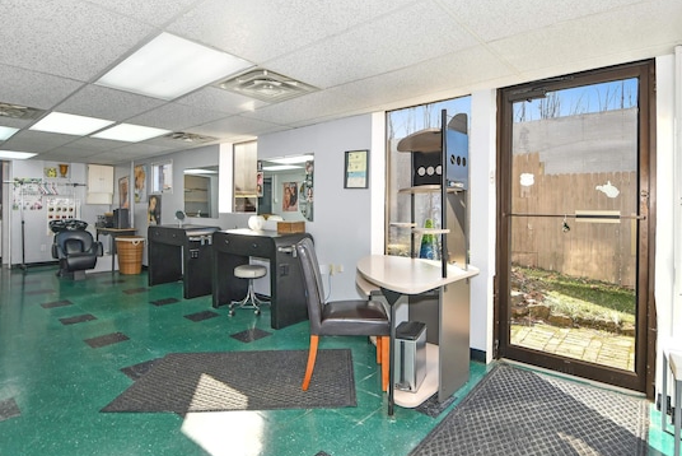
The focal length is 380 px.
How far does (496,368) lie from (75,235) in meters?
7.27

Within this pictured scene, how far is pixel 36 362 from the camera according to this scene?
3217 mm

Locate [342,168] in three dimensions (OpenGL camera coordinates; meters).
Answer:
(0.03, 0.66, -4.35)

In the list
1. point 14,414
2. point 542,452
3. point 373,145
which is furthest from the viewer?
point 373,145

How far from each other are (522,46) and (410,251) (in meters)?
2.13

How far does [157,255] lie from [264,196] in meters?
2.41

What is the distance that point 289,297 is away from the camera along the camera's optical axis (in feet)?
14.2

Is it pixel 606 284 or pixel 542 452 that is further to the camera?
pixel 606 284

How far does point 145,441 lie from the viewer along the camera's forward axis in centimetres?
215

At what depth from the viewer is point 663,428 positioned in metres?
2.26

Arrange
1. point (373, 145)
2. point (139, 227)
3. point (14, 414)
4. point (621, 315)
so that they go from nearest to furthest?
point (14, 414) → point (621, 315) → point (373, 145) → point (139, 227)

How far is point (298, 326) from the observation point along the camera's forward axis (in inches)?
170

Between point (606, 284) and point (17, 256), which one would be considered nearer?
point (606, 284)

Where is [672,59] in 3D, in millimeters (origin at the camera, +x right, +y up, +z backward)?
(2174, 1103, -2511)

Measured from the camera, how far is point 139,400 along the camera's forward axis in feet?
8.51

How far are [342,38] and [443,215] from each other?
129 centimetres

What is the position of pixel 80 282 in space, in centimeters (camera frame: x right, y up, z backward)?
(-447, -93, -666)

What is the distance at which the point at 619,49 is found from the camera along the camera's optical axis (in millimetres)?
2452

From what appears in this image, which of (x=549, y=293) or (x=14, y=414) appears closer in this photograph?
(x=14, y=414)

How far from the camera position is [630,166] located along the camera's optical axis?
279 centimetres

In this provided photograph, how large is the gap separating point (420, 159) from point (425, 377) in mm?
1796

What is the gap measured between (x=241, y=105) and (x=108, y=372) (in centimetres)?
261

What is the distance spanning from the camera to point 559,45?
7.91 ft
